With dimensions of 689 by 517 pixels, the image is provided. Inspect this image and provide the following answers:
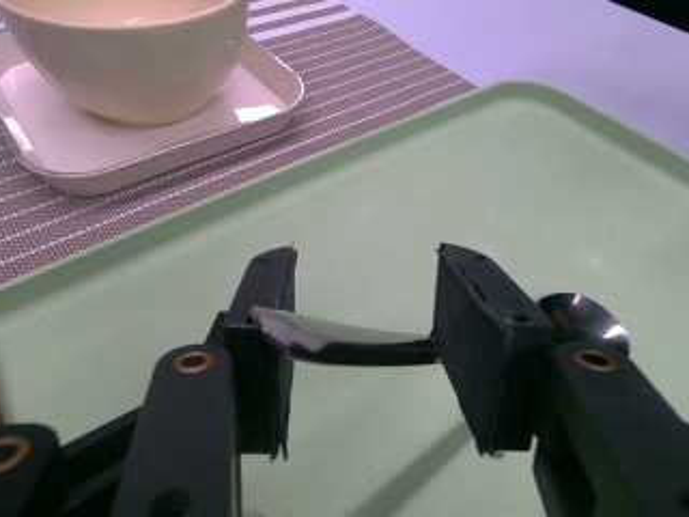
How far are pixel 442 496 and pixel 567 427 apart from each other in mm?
96

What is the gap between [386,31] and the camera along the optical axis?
0.365m

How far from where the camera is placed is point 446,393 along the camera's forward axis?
0.559ft

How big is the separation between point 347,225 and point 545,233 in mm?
98

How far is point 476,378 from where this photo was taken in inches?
3.23

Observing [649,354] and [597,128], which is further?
[597,128]

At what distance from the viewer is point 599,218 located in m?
0.246

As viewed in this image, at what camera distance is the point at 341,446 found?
15.3 cm

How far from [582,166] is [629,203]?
0.109ft

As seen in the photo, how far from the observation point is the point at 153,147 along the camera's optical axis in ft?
0.776

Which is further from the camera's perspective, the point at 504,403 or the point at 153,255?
the point at 153,255

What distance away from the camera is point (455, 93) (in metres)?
0.315

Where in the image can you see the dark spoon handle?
(358, 347)

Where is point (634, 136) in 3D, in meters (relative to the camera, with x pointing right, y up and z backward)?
(0.171, 0.072, -0.285)

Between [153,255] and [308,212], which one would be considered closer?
[153,255]

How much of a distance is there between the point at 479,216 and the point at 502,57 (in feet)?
0.625

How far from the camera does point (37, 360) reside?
0.157 metres

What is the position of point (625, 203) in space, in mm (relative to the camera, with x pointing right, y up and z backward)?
(150, 29, -257)
